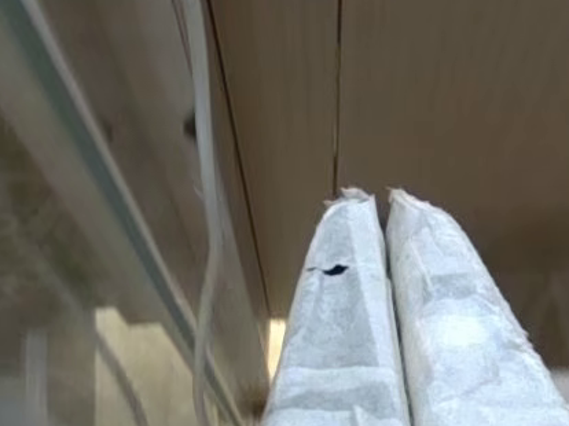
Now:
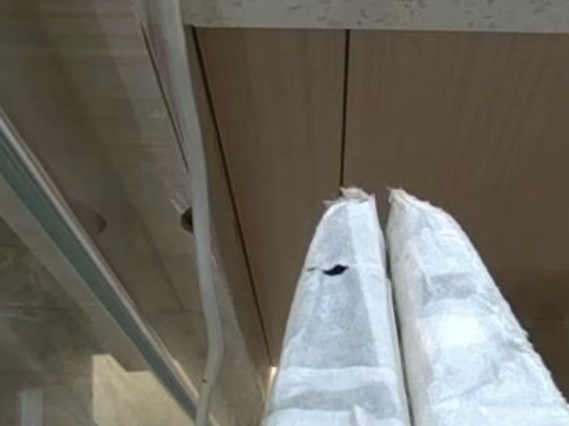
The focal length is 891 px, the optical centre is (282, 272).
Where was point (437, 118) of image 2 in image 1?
[427, 26]
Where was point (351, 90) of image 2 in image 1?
out of view
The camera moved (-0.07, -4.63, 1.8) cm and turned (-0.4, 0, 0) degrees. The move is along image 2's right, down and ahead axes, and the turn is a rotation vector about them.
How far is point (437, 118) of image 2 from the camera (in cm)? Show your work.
In image 1: (427, 26)
Lens distortion: small
Without the rotation = (427, 26) rotated by (0.4, 0, 0) degrees = (427, 19)
Parallax in y = 19 - 118 = -99 px
Pixels from centre = 19 - 272 = -253 px
Depth = (focal length * move down - pixels from centre * move ahead) / parallax = (891 * (-4.63) - (-253) * 1.8) / (-99) = (-4125.33 - (-455.4)) / (-99) = -3669.93 / (-99) = 37.1 cm
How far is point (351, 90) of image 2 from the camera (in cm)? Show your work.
In image 1: out of view, so can't triangulate
Estimated depth: about 34.9 cm
